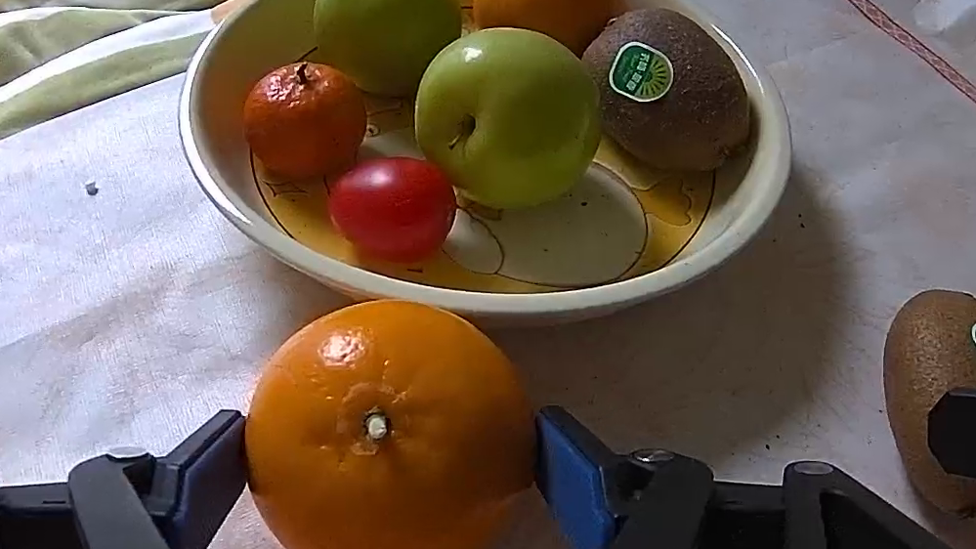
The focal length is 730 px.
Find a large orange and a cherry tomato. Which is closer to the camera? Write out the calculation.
Large orange: at (389, 443), depth ≈ 12.3 cm
Cherry tomato: at (392, 207), depth ≈ 19.5 cm
Comparison: 12.3 < 19.5
Answer: large orange
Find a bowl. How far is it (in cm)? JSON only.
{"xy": [764, 189], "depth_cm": 18.8}
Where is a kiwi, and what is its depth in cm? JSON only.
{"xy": [672, 91], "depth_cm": 20.8}
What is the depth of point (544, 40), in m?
0.202
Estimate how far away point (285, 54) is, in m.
0.263
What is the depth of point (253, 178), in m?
0.227
